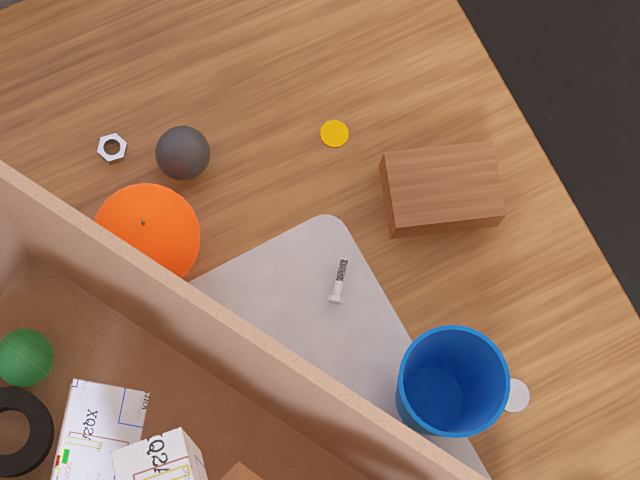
Operator: The cup @ (x=452, y=383) is how far from the ball @ (x=25, y=357)? Measure in cm. Use a full sentence.
Robot: The distance from the ball @ (x=25, y=357) to the cup @ (x=452, y=383) is 29.8 centimeters.
Operator: In the actual world, the coin @ (x=517, y=396) is how far from point (x=521, y=404)? Measure in cm. Use a full sentence.
Robot: The distance of the coin @ (x=517, y=396) from point (x=521, y=404) is about 0.6 centimeters.
Operator: Tell me how far into the scene point (x=127, y=160) sits, measured from the camera. Measure in cm. Use a full sentence.
Robot: Looking through the camera, point (x=127, y=160) is about 91.0 centimeters away.
